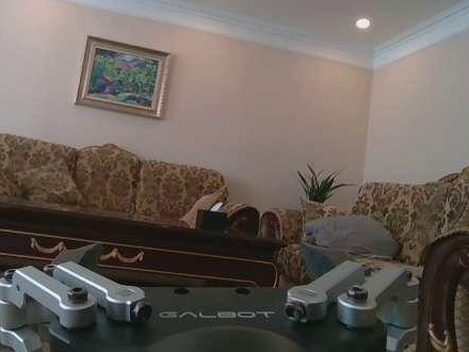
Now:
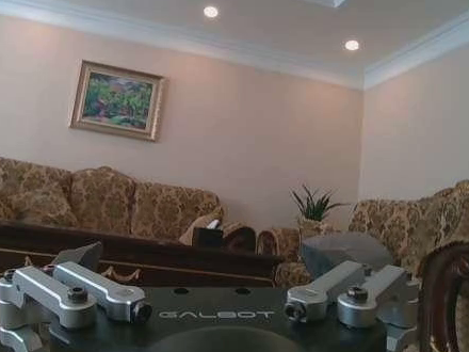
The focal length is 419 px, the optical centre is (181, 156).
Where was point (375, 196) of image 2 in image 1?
[380, 179]
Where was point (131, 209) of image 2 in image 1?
[136, 187]
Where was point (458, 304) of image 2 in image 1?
[458, 293]
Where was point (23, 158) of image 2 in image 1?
[29, 134]
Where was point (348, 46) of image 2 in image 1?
[358, 24]
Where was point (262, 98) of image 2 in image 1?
[269, 77]
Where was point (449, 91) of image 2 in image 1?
[460, 73]
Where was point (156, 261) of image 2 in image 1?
[160, 244]
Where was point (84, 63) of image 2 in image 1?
[90, 39]
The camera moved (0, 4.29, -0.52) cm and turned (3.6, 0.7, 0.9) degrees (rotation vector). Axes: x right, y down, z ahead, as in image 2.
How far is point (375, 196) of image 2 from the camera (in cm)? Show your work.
Same point in image 1: (380, 179)
Lens distortion: small
Corrected for the turn = (380, 179) rotated by (-3.6, -0.7, -0.9) degrees = (375, 202)
Disparity in y = 202 - 196 = 6 px, too small to triangulate
Estimated depth ~ 399.8 cm
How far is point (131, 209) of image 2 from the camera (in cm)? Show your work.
Same point in image 1: (136, 187)
Lens distortion: small
Corrected for the turn = (136, 187) rotated by (-3.6, -0.7, -0.9) degrees = (131, 214)
Disparity in y = 214 - 209 = 5 px, too small to triangulate
Estimated depth ~ 350.9 cm
